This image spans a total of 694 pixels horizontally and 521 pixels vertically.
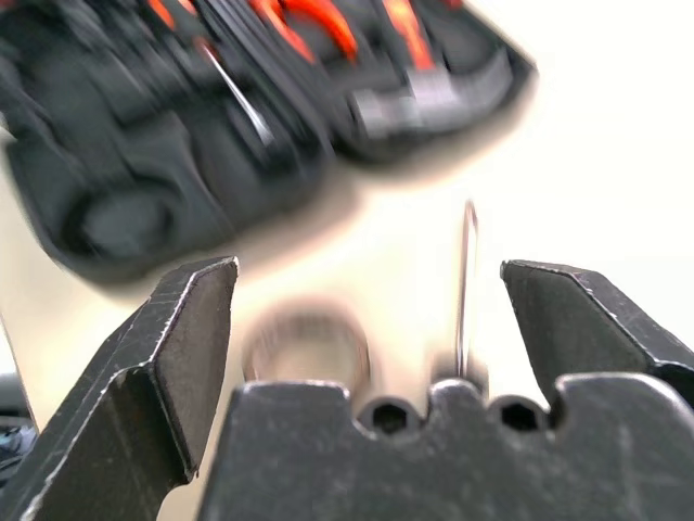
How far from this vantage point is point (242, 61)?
0.828 ft

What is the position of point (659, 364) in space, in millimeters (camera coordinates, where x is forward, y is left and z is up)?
(58, -44, -14)

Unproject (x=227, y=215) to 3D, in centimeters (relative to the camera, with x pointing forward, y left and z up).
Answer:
(19.3, 5.2, 2.0)

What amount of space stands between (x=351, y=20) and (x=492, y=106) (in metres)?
0.109

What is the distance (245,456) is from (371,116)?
0.691 feet

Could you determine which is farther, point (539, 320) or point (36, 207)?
point (36, 207)

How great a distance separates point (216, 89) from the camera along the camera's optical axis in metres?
0.249

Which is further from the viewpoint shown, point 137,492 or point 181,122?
point 181,122

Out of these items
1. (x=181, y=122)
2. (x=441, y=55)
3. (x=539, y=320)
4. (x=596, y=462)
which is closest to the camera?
(x=596, y=462)

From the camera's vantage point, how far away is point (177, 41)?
26.2cm

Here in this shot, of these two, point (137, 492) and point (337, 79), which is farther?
point (337, 79)

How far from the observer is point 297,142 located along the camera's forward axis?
227 mm

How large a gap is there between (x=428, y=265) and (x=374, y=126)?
8.1 cm

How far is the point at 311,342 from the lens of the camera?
0.589ft

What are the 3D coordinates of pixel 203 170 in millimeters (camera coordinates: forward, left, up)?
(212, 69, 44)

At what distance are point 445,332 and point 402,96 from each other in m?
0.135

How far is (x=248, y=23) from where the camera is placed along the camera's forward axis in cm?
26.5

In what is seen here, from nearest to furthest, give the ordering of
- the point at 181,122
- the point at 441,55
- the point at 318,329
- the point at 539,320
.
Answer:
the point at 539,320
the point at 318,329
the point at 181,122
the point at 441,55

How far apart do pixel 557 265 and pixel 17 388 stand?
206mm

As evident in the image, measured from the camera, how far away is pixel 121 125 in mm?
238

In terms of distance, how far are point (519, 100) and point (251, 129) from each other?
0.528ft

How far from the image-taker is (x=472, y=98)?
0.779ft

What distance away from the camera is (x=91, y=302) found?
0.194 metres
